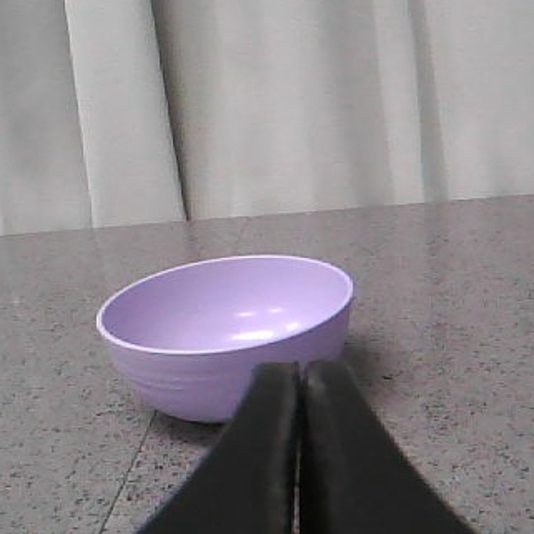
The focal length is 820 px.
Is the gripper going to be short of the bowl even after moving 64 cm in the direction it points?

no

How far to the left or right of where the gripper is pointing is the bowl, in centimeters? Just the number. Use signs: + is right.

-6.1

